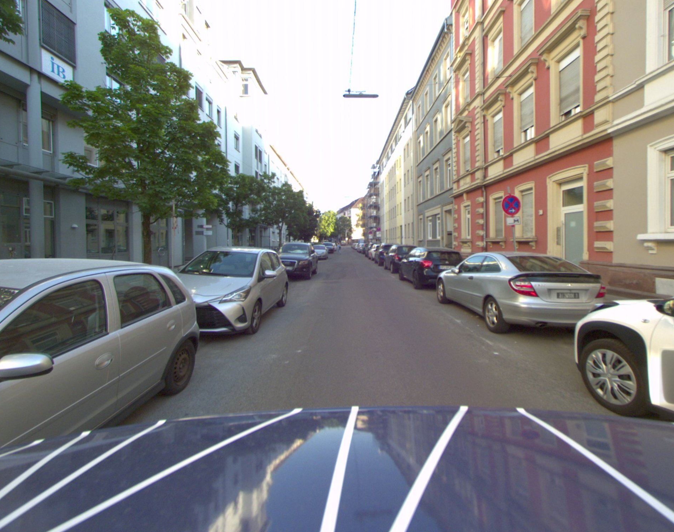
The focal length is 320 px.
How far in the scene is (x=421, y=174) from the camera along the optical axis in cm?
2676

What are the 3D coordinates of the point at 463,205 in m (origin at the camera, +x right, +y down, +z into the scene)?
(7.06, -3.37, 17.18)

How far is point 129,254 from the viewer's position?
1561cm

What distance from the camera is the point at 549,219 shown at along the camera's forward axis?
396 inches

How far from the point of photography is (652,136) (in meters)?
6.46

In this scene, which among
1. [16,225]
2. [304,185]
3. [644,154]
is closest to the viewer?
[644,154]

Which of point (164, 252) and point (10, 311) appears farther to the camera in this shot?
point (164, 252)

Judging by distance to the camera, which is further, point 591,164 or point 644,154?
point 591,164

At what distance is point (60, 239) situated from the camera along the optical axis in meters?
11.8

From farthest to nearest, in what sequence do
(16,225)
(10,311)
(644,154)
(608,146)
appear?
1. (16,225)
2. (608,146)
3. (644,154)
4. (10,311)

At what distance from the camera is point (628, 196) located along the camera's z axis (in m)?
7.16

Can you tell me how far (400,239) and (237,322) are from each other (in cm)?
3419

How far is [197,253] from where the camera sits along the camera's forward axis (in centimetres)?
2421

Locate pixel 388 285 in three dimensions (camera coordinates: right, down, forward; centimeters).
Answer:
(213, 73, 1269)

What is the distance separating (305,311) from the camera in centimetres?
822

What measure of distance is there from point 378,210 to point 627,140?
58120 mm

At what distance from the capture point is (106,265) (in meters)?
14.2

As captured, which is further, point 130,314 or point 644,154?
point 644,154

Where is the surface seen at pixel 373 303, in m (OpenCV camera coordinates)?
(1.05, 1.01, 8.94)

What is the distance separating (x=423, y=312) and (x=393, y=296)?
7.84 feet

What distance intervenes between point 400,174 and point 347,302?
100 feet

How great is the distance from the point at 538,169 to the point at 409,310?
733 centimetres

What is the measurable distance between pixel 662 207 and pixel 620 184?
1.16m
